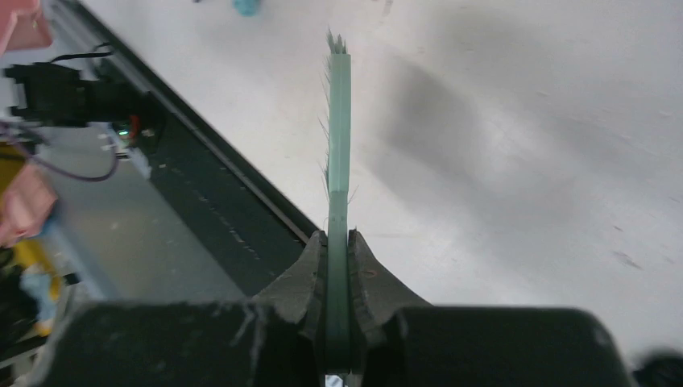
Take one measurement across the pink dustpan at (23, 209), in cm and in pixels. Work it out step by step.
True size ≈ 19.2 cm
Opposite edges: (5, 245), (41, 175)
Size in pixels = √((41 - 5)² + (245 - 175)²) = 79 px
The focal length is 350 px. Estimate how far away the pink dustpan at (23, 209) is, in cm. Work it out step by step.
Depth = focal length · true size / size in pixels = 350 · 19.2 / 79 = 85.1 cm
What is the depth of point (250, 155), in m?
0.443
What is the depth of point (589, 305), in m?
0.273
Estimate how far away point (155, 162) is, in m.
0.556
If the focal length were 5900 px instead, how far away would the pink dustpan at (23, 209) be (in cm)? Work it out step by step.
Depth = focal length · true size / size in pixels = 5900 · 19.2 / 79 = 1433.9 cm
